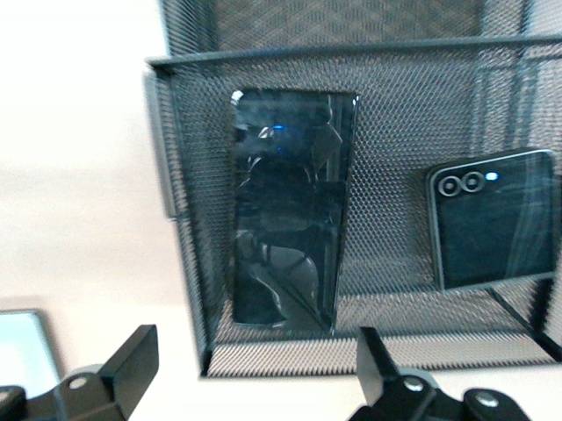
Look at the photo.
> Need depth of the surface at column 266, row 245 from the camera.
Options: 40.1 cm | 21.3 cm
21.3 cm
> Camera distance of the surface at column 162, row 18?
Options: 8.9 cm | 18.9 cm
18.9 cm
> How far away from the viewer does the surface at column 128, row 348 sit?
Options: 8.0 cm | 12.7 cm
12.7 cm
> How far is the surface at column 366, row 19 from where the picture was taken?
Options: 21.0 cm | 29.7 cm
29.7 cm
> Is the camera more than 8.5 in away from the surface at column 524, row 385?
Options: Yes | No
Yes
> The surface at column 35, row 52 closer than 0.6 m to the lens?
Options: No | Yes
Yes
